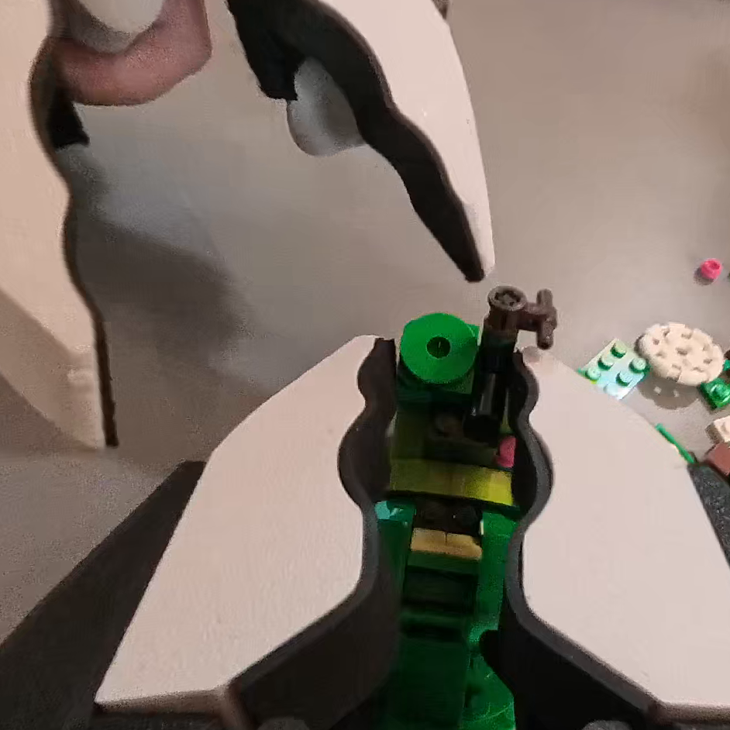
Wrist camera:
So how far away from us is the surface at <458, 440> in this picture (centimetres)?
13.1 centimetres

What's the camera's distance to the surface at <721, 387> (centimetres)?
19.5 centimetres

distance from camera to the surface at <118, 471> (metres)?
0.169 metres

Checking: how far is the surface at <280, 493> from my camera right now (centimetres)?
8.9 centimetres

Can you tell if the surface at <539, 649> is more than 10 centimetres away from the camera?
No

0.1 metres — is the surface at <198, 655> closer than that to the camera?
Yes

